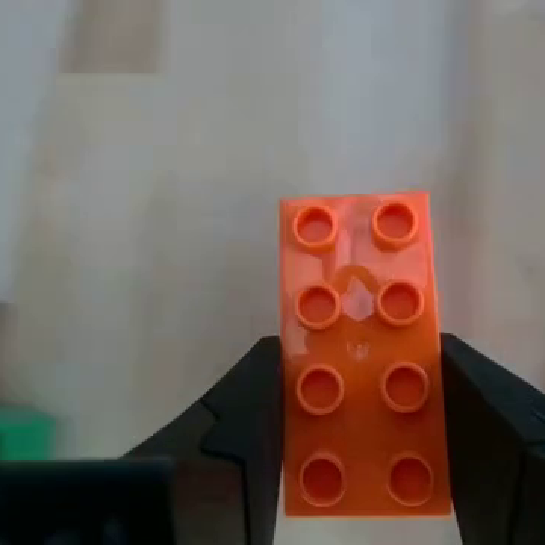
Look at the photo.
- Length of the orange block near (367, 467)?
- Measured end to end, the orange block near (367, 467) is approximately 2.4 inches.
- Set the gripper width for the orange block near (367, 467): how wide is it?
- The real-world width of the orange block near (367, 467) is close to 1.2 inches.
